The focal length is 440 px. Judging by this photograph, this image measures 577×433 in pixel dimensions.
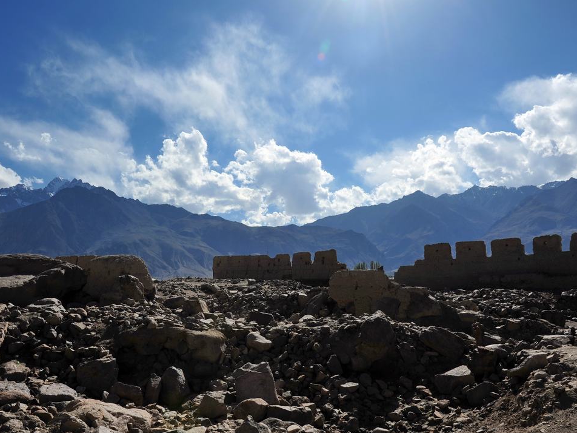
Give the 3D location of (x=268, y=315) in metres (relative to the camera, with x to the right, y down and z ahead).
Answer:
(-0.48, 2.37, 10.63)

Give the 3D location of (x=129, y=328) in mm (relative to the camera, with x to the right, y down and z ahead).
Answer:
(-2832, 2003, 7774)

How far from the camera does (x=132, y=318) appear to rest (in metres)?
8.48

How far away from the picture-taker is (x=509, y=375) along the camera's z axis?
22.4 feet

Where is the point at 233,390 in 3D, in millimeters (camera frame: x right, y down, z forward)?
(-846, 2643, 6721)

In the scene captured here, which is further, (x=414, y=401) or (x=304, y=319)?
(x=304, y=319)

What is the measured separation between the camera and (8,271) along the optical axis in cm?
1227

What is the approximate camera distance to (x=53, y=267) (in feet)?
40.9

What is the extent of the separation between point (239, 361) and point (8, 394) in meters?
3.54

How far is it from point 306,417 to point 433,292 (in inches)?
510

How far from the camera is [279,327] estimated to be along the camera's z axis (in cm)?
889

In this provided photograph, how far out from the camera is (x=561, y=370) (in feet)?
19.7

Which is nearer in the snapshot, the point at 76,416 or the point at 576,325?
the point at 76,416

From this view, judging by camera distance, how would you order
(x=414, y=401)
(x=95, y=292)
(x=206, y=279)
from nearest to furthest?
(x=414, y=401)
(x=95, y=292)
(x=206, y=279)

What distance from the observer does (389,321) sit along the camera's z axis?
8331mm

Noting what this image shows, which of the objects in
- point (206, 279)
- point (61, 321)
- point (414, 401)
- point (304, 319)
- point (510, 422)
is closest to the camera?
point (510, 422)

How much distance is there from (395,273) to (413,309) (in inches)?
479

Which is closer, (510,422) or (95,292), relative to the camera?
(510,422)

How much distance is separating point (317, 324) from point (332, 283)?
4110mm

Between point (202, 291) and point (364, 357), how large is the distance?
36.3ft

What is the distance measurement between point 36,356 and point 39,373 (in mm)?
441

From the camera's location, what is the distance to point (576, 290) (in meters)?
16.1

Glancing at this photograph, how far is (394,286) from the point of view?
12.6 m
